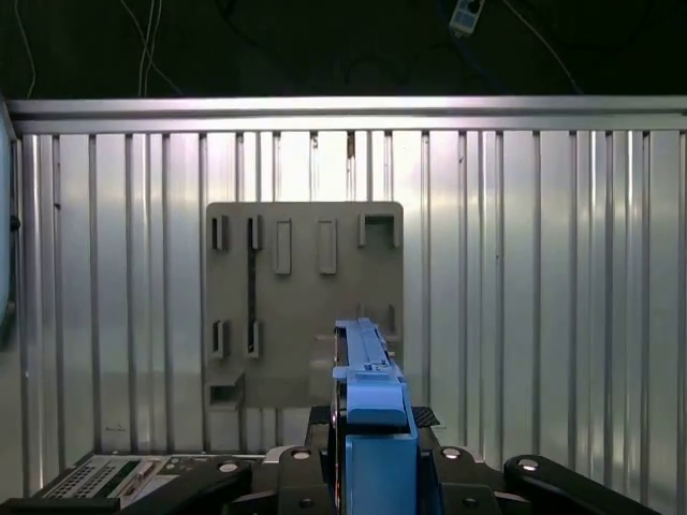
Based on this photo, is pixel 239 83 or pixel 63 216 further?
pixel 239 83

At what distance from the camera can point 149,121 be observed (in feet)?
1.49

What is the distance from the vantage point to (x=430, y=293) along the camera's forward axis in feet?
1.51

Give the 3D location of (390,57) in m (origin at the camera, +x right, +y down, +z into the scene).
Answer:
(0.148, -0.615, 1.272)

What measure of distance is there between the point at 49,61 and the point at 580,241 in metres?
1.55

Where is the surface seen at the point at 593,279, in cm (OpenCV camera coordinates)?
(27.4, 1.9, 45.9)

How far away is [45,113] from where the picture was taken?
0.46m

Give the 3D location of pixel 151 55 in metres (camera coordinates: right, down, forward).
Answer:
(-0.576, -0.632, 1.287)

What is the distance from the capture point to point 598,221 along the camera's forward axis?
0.46 meters

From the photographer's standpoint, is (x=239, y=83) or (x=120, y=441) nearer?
(x=120, y=441)

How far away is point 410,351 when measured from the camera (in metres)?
0.46

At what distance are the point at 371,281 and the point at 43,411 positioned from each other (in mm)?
386

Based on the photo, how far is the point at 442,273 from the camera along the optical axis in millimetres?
459

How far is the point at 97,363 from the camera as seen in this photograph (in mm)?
461

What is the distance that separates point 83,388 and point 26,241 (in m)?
0.17

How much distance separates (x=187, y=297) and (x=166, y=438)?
0.512ft

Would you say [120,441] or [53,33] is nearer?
[120,441]

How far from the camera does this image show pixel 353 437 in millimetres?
126

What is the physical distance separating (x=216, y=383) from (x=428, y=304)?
23.3 cm

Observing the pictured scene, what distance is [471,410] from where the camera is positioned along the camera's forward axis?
1.510 feet

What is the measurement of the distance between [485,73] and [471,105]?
3.156 feet
